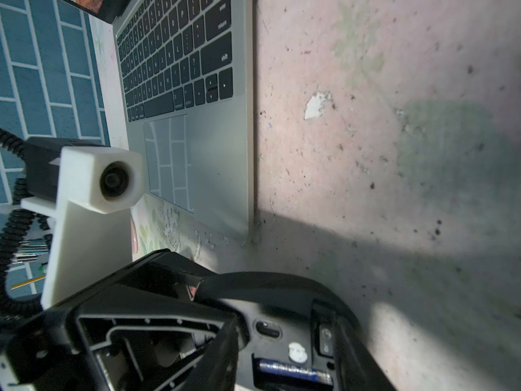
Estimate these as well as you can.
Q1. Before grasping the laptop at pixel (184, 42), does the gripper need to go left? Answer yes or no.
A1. Yes.

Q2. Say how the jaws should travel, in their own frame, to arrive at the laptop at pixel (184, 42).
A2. Left: 7.9 centimetres, then up: 11.6 centimetres, then forward: 14.9 centimetres.

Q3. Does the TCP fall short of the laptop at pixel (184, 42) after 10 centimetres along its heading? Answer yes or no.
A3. Yes.

